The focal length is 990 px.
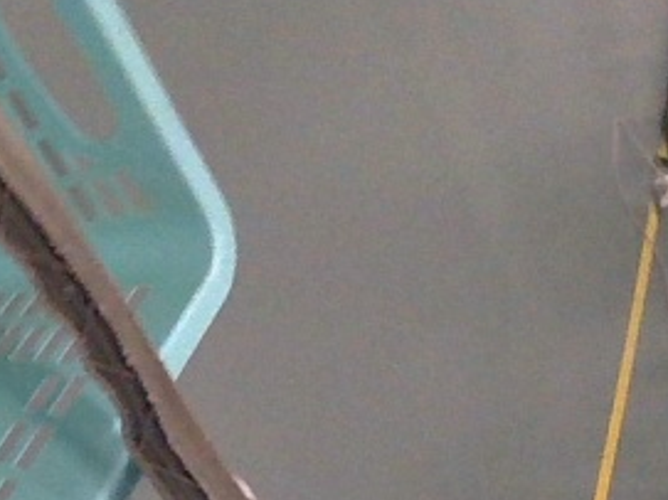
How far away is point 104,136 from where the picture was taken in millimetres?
450

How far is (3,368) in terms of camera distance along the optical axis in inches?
17.55

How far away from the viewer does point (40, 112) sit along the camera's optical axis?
44.8 cm

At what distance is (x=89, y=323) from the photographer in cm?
22.3

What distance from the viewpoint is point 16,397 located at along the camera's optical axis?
0.424m

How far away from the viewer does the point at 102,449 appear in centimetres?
37.2

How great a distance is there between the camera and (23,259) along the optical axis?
0.692 feet

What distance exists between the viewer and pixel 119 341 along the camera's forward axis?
22.8 cm

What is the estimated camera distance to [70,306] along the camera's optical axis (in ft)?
0.722

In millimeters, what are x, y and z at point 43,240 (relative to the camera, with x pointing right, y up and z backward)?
(-63, 2, -209)
